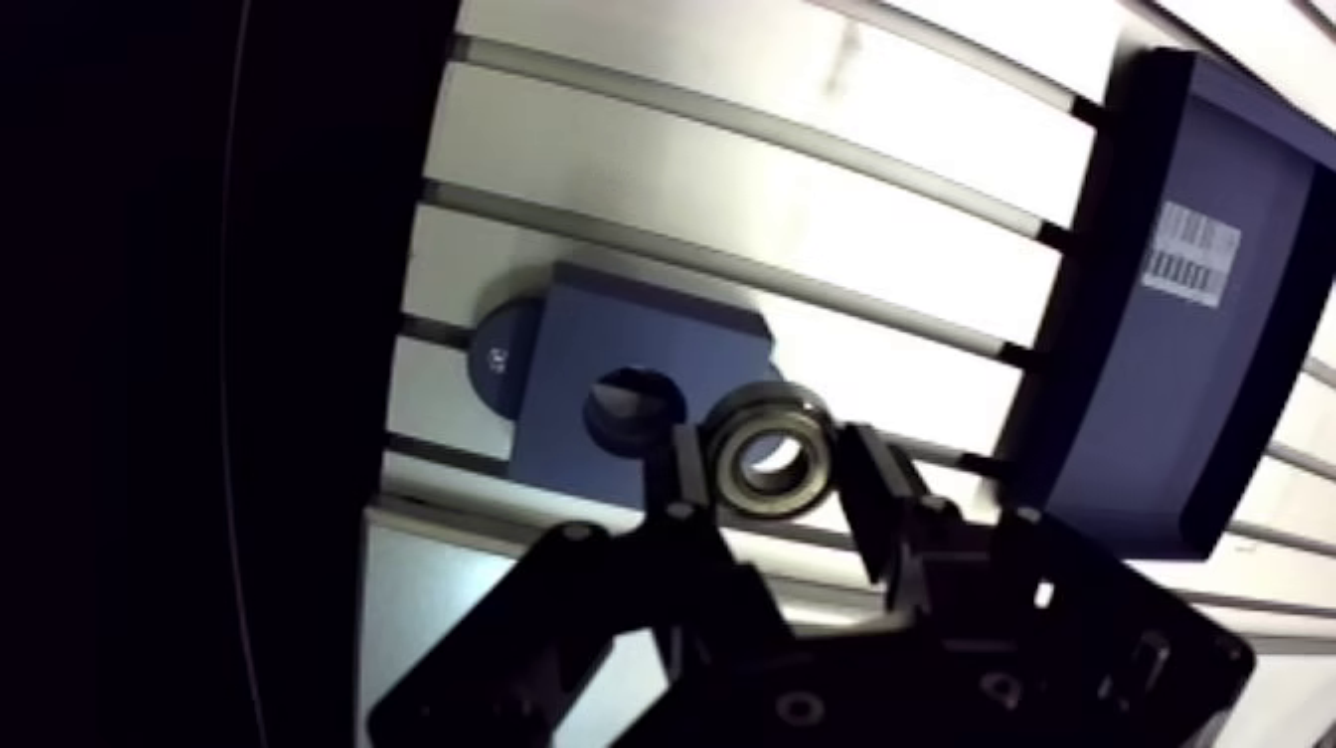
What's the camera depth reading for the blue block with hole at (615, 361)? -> 24.7 cm
